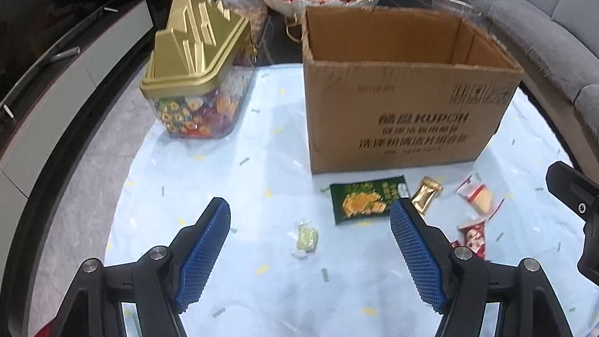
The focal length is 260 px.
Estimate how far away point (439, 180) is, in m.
0.294
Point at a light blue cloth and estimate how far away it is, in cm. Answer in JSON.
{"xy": [281, 321], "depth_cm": 19.3}
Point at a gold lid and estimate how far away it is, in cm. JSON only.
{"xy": [197, 48], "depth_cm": 29.1}
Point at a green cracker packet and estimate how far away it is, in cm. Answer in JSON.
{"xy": [361, 199], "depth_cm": 27.0}
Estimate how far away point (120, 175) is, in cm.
81.1
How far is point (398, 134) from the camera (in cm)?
25.9
